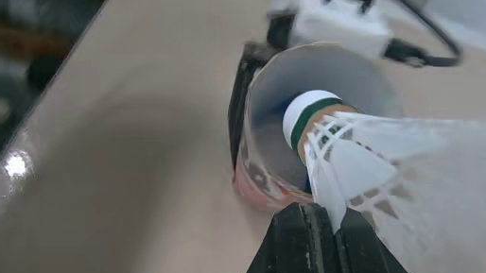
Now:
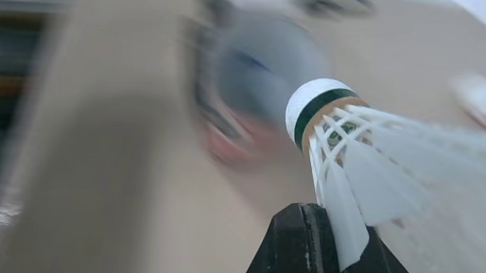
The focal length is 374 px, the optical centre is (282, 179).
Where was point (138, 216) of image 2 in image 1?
[136, 258]
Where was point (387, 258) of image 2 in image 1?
on the gripper
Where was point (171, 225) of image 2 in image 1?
out of view
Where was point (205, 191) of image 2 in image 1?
[220, 241]
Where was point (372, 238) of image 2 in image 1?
on the gripper
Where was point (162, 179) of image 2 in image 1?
[175, 215]
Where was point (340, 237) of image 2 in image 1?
moved
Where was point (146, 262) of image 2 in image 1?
out of view
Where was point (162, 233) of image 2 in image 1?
out of view
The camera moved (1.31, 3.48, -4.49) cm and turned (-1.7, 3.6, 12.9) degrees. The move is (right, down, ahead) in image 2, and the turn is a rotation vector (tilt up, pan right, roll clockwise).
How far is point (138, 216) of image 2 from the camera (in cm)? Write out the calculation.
Match in image 1: (136, 258)
Lens distortion: small
Corrected for the turn = (136, 258) rotated by (1.7, -3.6, -12.9) degrees = (130, 282)
Parallax in y = 282 - 216 = 66 px
Pixels from centre = 282 - 179 = 103 px
Depth = (focal length * move down - pixels from centre * move ahead) / parallax = (374 * 3.48 - 103 * (-4.49)) / 66 = (1301.52 - (-462.47)) / 66 = 1763.99 / 66 = 26.7 cm
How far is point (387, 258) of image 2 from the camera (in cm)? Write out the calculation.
Match in image 1: it moves with the camera, so can't triangulate
Depth: about 6.8 cm
